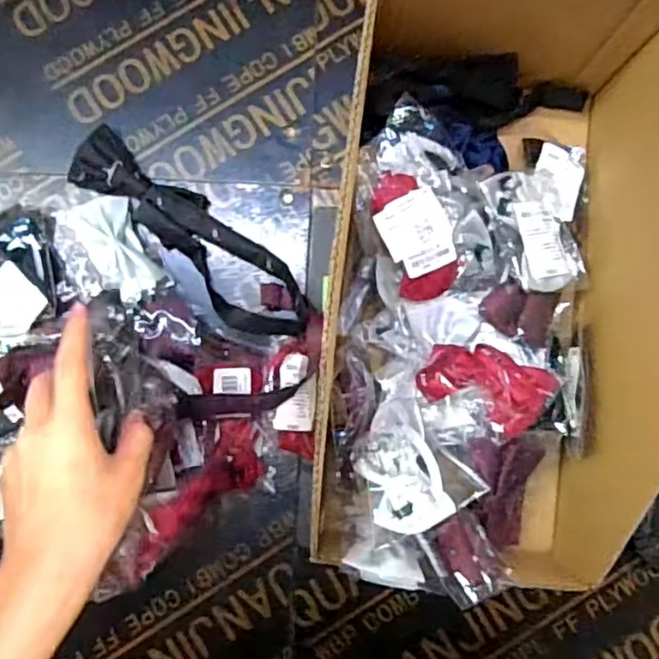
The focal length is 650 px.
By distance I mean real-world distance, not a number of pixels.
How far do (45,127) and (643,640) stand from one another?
0.66m

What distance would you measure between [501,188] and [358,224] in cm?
11.5

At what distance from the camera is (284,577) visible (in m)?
0.53

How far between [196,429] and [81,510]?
17.6 centimetres

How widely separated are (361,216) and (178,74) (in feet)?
0.71

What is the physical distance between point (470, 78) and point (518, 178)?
8.9 centimetres

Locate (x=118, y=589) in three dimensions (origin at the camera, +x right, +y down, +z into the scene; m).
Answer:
(-0.136, 0.167, 0.419)

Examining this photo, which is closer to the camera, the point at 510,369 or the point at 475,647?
the point at 510,369

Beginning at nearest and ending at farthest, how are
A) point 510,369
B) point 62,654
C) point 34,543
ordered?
point 34,543 < point 510,369 < point 62,654

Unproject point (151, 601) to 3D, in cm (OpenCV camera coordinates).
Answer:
(-14.4, 21.9, 52.4)

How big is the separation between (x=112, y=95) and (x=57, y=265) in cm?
15.7

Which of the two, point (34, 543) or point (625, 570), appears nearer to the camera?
point (34, 543)

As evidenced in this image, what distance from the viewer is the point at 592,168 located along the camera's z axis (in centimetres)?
52.8

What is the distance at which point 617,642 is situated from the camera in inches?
21.08

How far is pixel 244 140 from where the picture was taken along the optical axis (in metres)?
0.56

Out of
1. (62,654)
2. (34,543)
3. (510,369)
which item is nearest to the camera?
(34,543)

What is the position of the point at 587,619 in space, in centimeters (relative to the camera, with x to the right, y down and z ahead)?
(21.2, 23.9, 53.4)

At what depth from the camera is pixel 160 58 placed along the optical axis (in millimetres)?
561

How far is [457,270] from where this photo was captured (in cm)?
49.7

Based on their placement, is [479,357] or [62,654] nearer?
[479,357]

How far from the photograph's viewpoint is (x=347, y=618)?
0.53 meters

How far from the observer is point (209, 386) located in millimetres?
507

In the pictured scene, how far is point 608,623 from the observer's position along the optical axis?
535 millimetres
